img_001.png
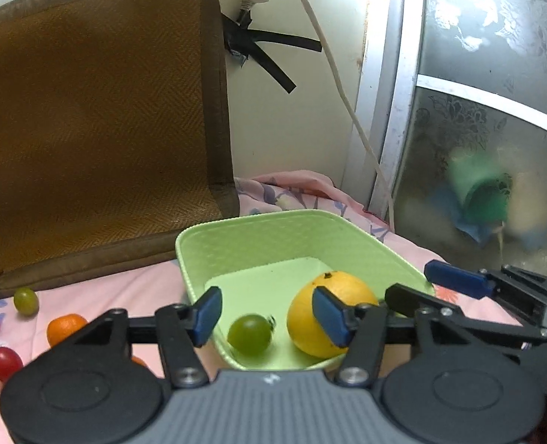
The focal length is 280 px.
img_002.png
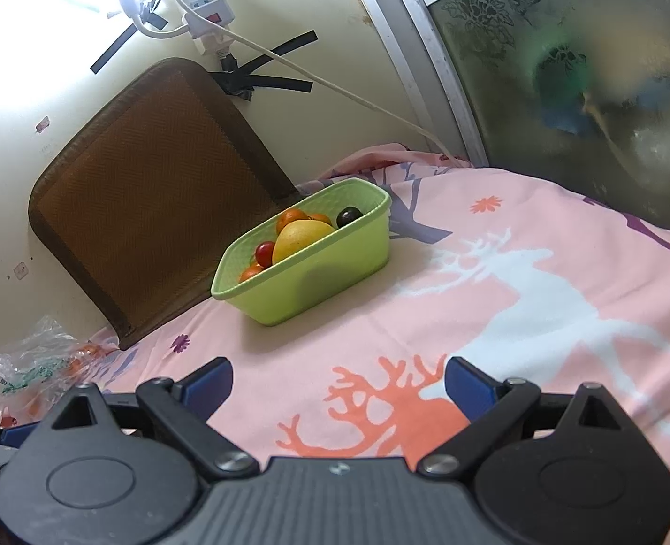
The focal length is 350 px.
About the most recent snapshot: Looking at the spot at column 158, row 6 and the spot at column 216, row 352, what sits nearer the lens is the spot at column 216, row 352.
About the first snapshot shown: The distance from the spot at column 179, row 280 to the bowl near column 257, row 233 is nine centimetres.
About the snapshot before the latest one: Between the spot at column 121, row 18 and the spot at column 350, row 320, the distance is thirty-four centimetres.
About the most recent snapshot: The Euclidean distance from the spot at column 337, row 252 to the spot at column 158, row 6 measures fifty centimetres.
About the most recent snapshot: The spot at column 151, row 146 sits forty-five centimetres from the camera.
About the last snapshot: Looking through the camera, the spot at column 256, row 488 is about five centimetres away.
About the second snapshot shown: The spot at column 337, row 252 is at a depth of twenty-seven centimetres.
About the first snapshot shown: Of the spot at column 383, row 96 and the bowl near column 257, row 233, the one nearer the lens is the bowl near column 257, row 233.
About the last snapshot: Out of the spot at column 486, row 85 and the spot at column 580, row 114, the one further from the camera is the spot at column 486, row 85.
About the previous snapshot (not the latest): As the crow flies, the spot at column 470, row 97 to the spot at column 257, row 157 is thirty-six centimetres.
